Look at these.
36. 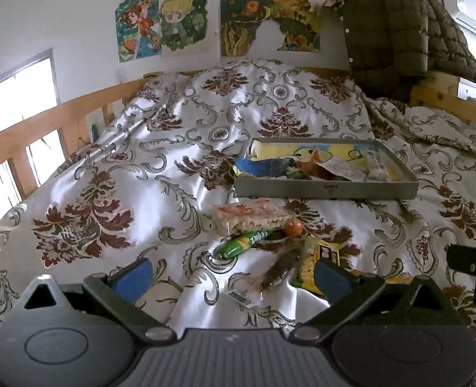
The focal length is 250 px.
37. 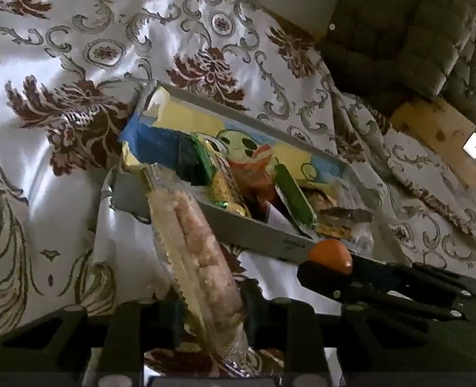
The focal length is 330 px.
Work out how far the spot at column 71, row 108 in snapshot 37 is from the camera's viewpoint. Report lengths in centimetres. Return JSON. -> {"value_cm": 28.0}
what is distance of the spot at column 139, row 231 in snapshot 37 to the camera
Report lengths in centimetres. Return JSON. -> {"value_cm": 25.3}
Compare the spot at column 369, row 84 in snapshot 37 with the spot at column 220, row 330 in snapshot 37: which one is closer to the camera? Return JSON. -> {"value": "spot at column 220, row 330 in snapshot 37"}
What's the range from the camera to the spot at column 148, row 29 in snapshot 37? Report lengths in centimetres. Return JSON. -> {"value_cm": 50.3}
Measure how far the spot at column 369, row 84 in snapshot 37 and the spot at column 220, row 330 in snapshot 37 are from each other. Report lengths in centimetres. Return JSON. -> {"value_cm": 89.3}
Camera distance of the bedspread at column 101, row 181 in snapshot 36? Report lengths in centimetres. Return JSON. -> {"value_cm": 36.1}
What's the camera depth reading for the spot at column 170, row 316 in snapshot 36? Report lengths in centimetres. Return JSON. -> {"value_cm": 20.0}
